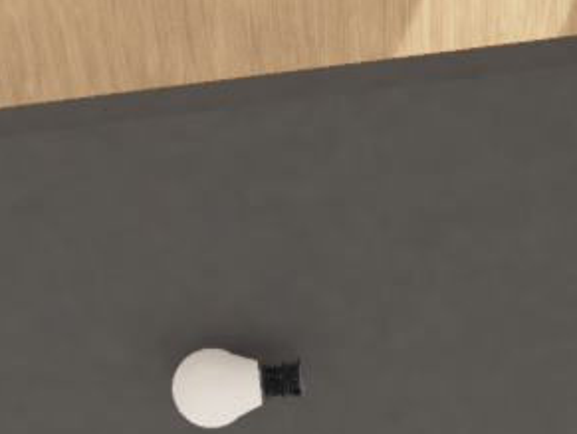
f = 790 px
Depth-wise, the bulb @ (230, 385) or the point at (528, 393): which comes first?
A) the bulb @ (230, 385)
B) the point at (528, 393)
=> A) the bulb @ (230, 385)
From where this photo was taken, how far away is the point at (119, 310)?
A) 25 centimetres
B) 16 centimetres
=> A) 25 centimetres
Can you estimate how far the bulb @ (230, 385) is from the point at (351, 187)?
A) 7 centimetres
B) 14 centimetres
=> A) 7 centimetres
Please verify whether the lens is less than 40 centimetres from the point at (351, 187).
A) No
B) Yes
=> B) Yes
Distance of the point at (119, 310) relative to the point at (528, 393)?
A) 23 centimetres
B) 15 centimetres
=> B) 15 centimetres
